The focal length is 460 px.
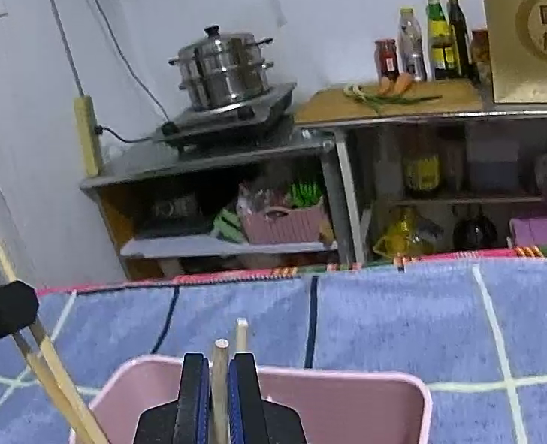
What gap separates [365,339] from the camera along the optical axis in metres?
0.392

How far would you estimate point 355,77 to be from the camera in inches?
55.45

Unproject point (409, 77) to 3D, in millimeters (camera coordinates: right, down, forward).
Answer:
(370, -384, 1159)

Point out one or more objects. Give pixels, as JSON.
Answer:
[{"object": "pink basket", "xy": [412, 425]}]

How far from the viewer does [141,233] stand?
142.6 cm

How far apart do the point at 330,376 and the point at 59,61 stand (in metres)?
1.304

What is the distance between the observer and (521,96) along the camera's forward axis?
90.3 cm

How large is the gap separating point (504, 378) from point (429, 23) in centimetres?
119.7

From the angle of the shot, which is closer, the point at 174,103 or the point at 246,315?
the point at 246,315

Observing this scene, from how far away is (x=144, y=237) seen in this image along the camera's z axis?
55.72 inches

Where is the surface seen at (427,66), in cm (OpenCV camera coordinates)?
(48.2, -47.9, 131.9)

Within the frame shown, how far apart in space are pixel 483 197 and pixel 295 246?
1.922ft

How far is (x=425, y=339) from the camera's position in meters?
0.375

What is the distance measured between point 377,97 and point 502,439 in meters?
0.898

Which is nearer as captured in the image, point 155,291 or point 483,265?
point 483,265

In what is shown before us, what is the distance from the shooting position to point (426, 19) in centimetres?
125.6

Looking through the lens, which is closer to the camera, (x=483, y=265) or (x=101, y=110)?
(x=483, y=265)

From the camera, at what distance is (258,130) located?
1.126 meters
